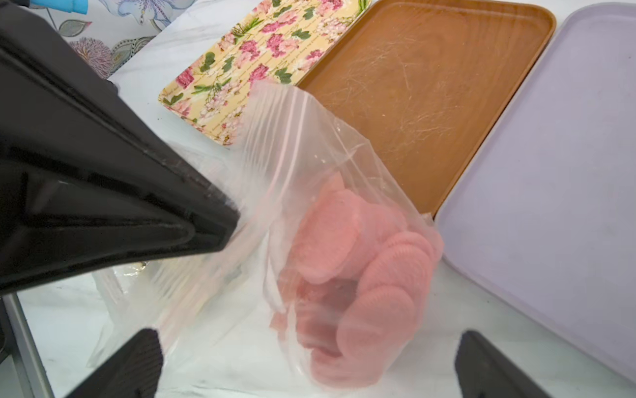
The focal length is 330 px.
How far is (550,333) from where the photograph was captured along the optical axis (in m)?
0.219

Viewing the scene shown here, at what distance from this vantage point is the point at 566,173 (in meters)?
0.260

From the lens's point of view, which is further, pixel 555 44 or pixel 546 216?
pixel 555 44

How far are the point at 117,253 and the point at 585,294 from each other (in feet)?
0.862

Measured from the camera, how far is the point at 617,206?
239 mm

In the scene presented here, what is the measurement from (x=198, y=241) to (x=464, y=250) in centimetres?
21.1

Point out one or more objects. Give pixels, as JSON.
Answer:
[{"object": "ziploc bag", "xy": [297, 149]}]

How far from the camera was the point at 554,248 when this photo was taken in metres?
0.238

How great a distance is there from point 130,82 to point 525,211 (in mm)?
629

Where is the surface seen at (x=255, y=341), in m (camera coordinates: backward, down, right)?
(-0.271, 0.103, -0.050)

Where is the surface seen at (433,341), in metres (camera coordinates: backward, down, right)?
(-0.236, 0.088, 0.078)

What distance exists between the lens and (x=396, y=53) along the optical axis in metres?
0.394

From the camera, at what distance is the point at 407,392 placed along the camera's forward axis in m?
0.227

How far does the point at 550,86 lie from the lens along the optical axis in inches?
11.96

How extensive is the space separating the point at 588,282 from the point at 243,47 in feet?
1.638

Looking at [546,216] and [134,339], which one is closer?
[134,339]

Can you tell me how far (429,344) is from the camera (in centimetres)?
23.6

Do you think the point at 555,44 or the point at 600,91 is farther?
the point at 555,44
